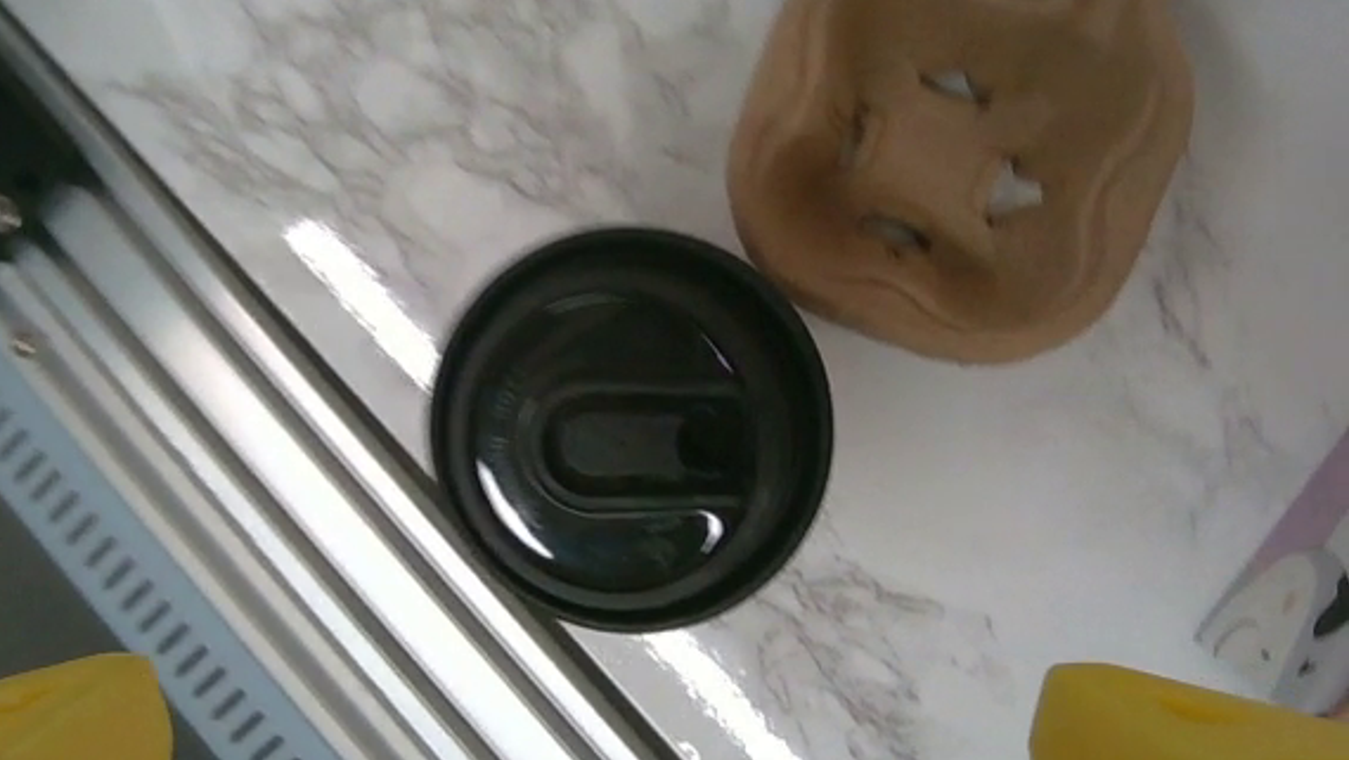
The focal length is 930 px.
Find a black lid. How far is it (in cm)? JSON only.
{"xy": [547, 365], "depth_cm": 19.3}
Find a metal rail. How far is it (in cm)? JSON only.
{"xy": [121, 410], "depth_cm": 34.8}
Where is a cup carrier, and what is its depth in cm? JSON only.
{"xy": [976, 105], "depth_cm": 27.2}
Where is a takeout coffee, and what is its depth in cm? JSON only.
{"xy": [630, 429], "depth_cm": 18.9}
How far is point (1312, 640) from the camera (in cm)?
24.0
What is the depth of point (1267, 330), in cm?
27.5
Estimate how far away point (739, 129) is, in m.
0.248
